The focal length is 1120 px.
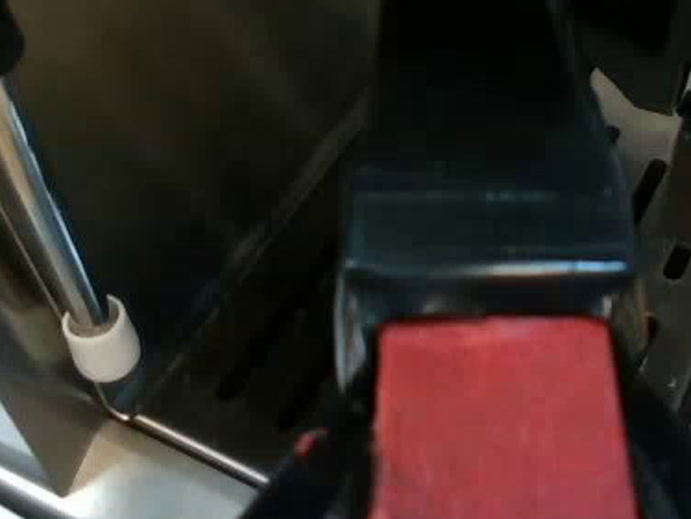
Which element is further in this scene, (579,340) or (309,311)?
(309,311)

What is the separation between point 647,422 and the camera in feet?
0.331

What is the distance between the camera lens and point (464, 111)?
4.16 inches

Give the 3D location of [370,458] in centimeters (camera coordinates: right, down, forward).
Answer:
(0.2, 1.6, 9.0)

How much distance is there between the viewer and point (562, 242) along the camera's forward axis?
0.306ft

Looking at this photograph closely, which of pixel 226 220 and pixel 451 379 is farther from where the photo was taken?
pixel 226 220

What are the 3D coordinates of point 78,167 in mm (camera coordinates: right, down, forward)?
(-49, -17, 213)

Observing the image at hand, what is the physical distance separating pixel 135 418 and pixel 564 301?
0.180 m

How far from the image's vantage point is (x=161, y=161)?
23.7cm

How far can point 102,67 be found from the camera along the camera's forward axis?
0.209 meters

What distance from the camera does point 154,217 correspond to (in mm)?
242

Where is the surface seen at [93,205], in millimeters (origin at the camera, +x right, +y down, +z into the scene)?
(-48, -10, 221)

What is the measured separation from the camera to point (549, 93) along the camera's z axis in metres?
0.107

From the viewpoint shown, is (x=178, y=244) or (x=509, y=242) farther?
(x=178, y=244)

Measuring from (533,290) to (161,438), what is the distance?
177 mm

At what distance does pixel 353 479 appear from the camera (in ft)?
0.310

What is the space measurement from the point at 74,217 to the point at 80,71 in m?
0.029

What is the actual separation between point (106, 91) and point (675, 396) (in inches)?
5.55

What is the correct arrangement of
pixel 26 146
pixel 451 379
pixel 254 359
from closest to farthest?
pixel 451 379
pixel 26 146
pixel 254 359

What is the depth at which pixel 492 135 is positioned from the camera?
10.3cm

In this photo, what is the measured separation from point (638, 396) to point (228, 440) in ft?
0.516

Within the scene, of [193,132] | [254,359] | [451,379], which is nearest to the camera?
[451,379]

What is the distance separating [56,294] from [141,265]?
25 mm
